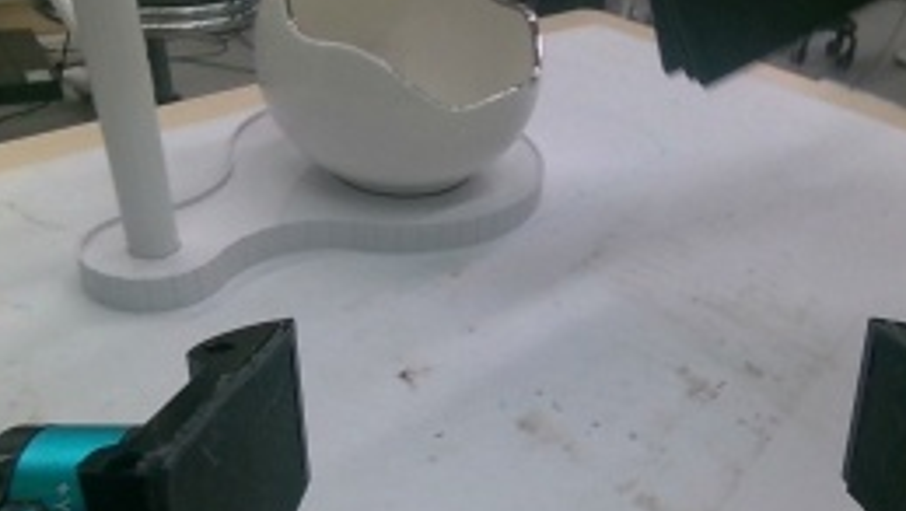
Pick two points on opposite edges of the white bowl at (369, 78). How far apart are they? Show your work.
Real size ≈ 12.6 cm
Opposite edges: (256, 39), (533, 98)
Apparent size = √((533 - 256)² + (98 - 39)²) = 283 px
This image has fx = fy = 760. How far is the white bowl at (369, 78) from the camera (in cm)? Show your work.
Distance from the camera = focal length · real size / apparent size = 760 · 12.6 / 283 = 33.8 cm
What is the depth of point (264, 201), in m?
0.360
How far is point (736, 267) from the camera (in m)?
0.392
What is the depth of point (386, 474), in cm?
25.4
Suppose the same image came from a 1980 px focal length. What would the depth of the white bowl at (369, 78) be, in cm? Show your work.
Distance from the camera = focal length · real size / apparent size = 1980 · 12.6 / 283 = 88.2 cm
